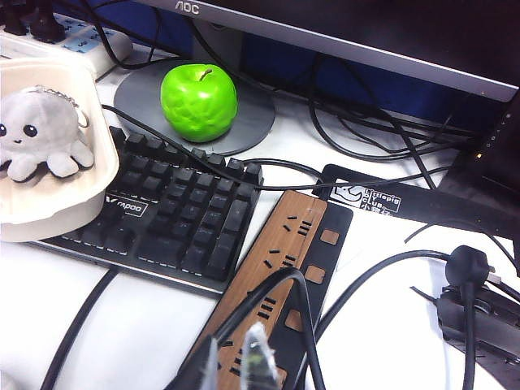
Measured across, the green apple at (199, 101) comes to eight centimetres.
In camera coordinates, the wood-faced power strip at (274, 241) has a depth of thirty-one centimetres.
